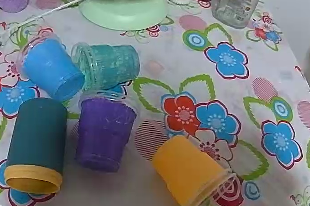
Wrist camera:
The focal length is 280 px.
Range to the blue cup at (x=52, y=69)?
Roughly 35.0 centimeters.

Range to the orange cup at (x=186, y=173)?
Roughly 28.8 centimeters.

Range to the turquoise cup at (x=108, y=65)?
Roughly 35.4 centimeters.

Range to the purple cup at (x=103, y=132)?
Roughly 30.5 centimeters.

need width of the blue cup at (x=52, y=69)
Roughly 6.0 centimeters.

